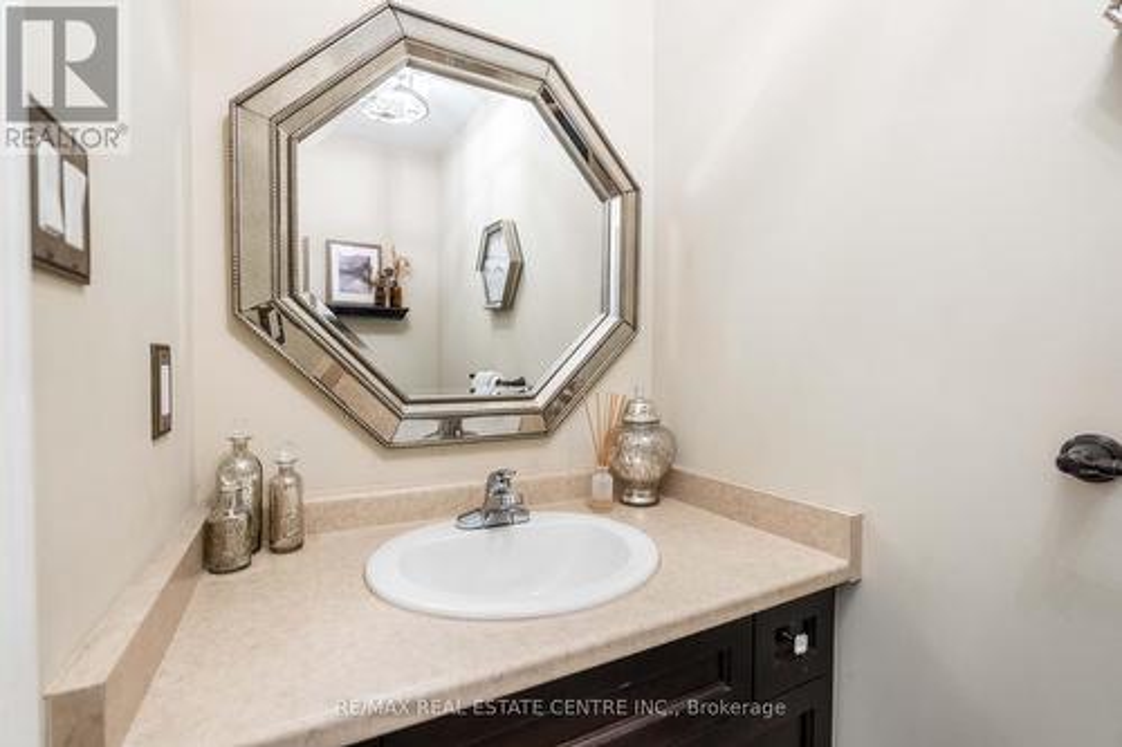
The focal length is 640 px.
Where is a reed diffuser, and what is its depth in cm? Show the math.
Location: (602, 445)
Opposite edges: (600, 510), (604, 393)
Apparent span = √((604 - 600)² + (510 - 393)²) = 117 px
Physical span ≈ 24.5 cm
Depth = focal length × physical span / apparent span = 640 × 24.5 / 117 = 134.0 cm
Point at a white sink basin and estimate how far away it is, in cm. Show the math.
Location: (512, 568)
Opposite edges: (366, 577), (656, 557)
Apparent span = √((656 - 366)² + (577 - 557)²) = 291 px
Physical span ≈ 48.4 cm
Depth = focal length × physical span / apparent span = 640 × 48.4 / 291 = 106.4 cm
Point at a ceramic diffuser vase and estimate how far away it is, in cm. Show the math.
Location: (642, 454)
Opposite edges: (640, 505), (645, 398)
Apparent span = √((645 - 640)² + (505 - 398)²) = 107 px
Physical span ≈ 21.1 cm
Depth = focal length × physical span / apparent span = 640 × 21.1 / 107 = 126.2 cm
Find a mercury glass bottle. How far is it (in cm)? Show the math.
Location: (247, 481)
Opposite edges: (234, 434), (259, 548)
Apparent span = √((259 - 234)² + (548 - 434)²) = 117 px
Physical span ≈ 17.5 cm
Depth = focal length × physical span / apparent span = 640 × 17.5 / 117 = 95.7 cm
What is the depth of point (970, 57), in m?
0.864
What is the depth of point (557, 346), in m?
1.299
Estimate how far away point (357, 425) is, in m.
1.111
